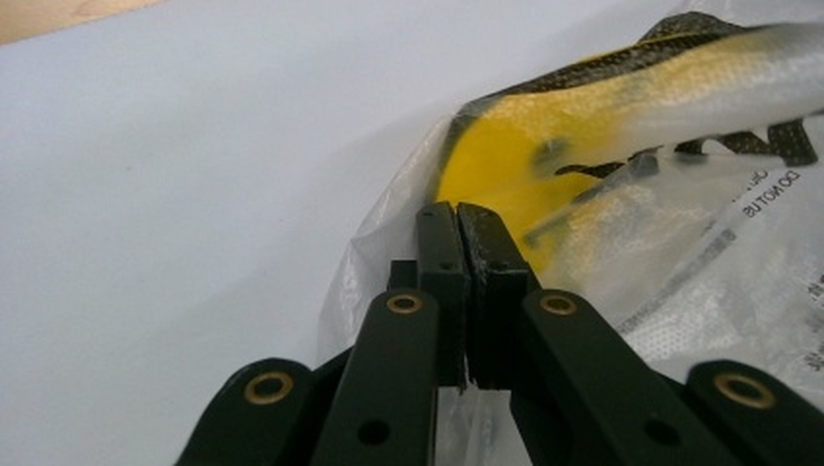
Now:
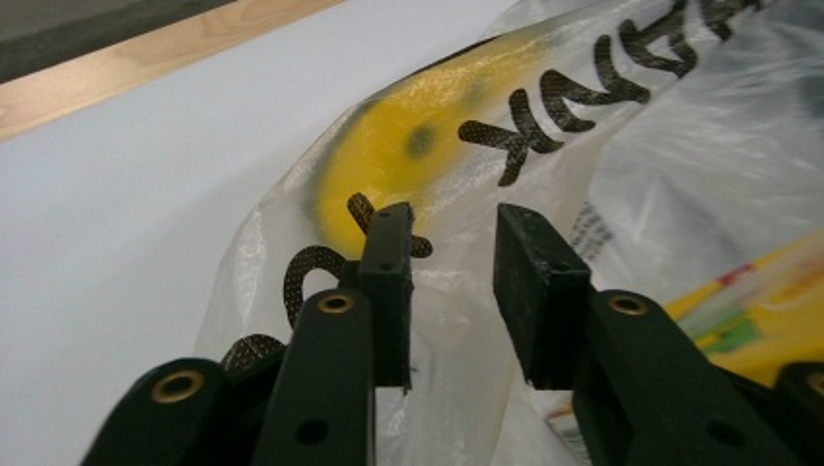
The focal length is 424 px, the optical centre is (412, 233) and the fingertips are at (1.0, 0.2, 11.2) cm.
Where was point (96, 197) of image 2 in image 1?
[184, 120]
